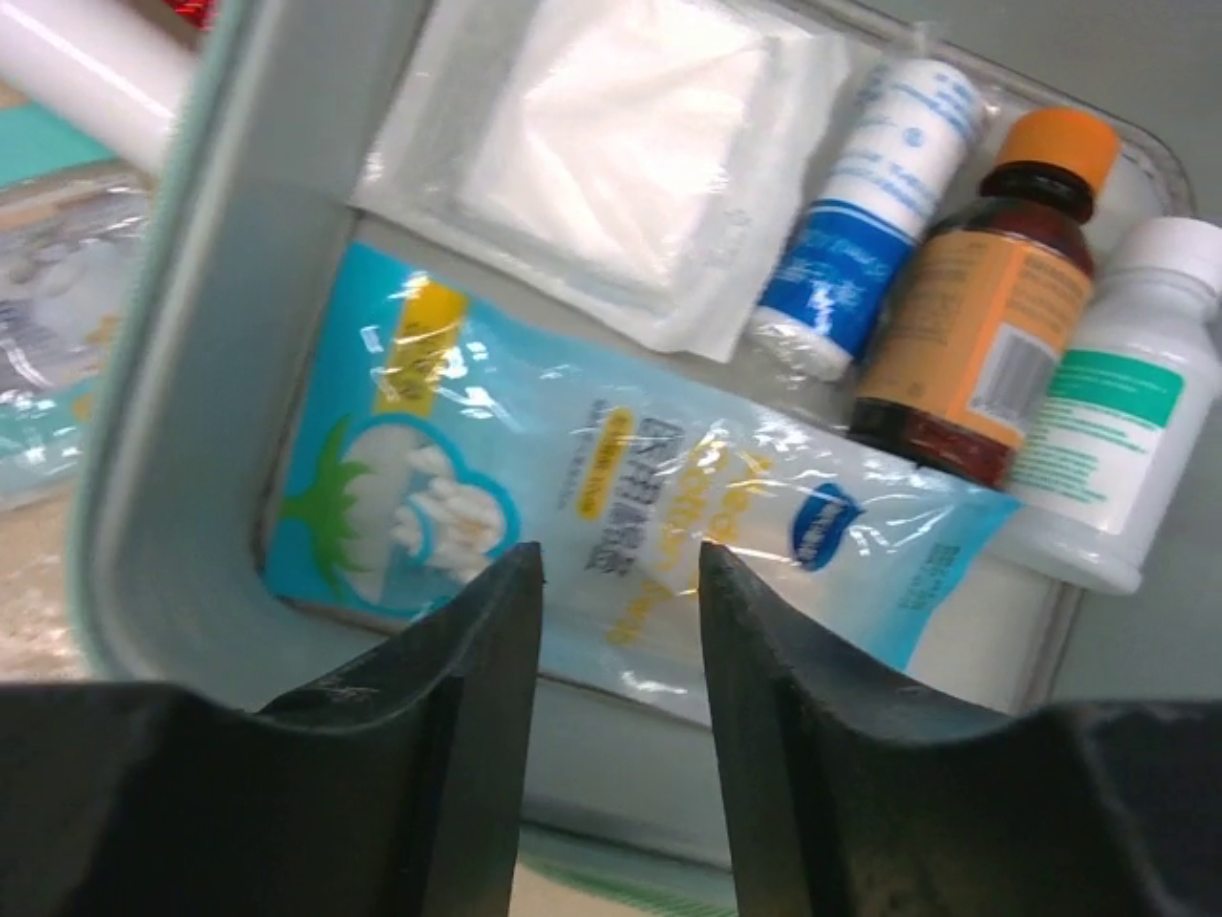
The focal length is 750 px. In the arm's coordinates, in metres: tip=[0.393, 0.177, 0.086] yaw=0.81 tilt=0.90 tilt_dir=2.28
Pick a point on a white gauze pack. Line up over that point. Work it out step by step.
White gauze pack: pixel (608, 151)
Going straight down, the gripper lands at: (601, 545)
Offset right in the image ≈ 0.001 m
Offset up in the image ≈ 0.099 m
Image right, in the arm's axes = (cos(yaw), sin(yaw)) = (cos(0.81), sin(0.81)) = (0.689, 0.724)
Image up, in the arm's axes = (-sin(yaw), cos(yaw)) = (-0.724, 0.689)
Move = offset right × image right + offset up × image up = 0.001 × (0.689, 0.724) + 0.099 × (-0.724, 0.689) = (-0.071, 0.069) m
New position = tip + move = (0.393, 0.177) + (-0.071, 0.069) = (0.322, 0.246) m
Length of the move = √((-0.071)² + 0.069²) = 0.099 m
Lined up to begin with (within 0.02 m)? 0.099 ≥ 0.02, so no
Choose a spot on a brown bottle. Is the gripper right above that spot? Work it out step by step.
Brown bottle: pixel (951, 390)
Going straight down, the gripper lands at: (601, 545)
Offset right in the image ≈ 0.084 m
Offset up in the image ≈ 0.038 m
Image right, in the arm's axes = (cos(yaw), sin(yaw)) = (cos(0.81), sin(0.81)) = (0.689, 0.724)
Image up, in the arm's axes = (-sin(yaw), cos(yaw)) = (-0.724, 0.689)
Move = offset right × image right + offset up × image up = 0.084 × (0.689, 0.724) + 0.038 × (-0.724, 0.689) = (0.030, 0.087) m
New position = tip + move = (0.393, 0.177) + (0.030, 0.087) = (0.423, 0.264) m
Length of the move = √(0.030² + 0.087²) = 0.092 m
Lined up (within 0.02 m)? 0.092 ≥ 0.02, so no
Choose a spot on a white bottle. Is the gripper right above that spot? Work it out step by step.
White bottle: pixel (1135, 386)
Going straight down, the gripper lands at: (601, 545)
Offset right in the image ≈ 0.135 m
Offset up in the image ≈ 0.041 m
Image right, in the arm's axes = (cos(yaw), sin(yaw)) = (cos(0.81), sin(0.81)) = (0.689, 0.724)
Image up, in the arm's axes = (-sin(yaw), cos(yaw)) = (-0.724, 0.689)
Move = offset right × image right + offset up × image up = 0.135 × (0.689, 0.724) + 0.041 × (-0.724, 0.689) = (0.063, 0.126) m
New position = tip + move = (0.393, 0.177) + (0.063, 0.126) = (0.456, 0.303) m
Length of the move = √(0.063² + 0.126²) = 0.141 m
Lined up (within 0.02 m)? 0.141 ≥ 0.02, so no
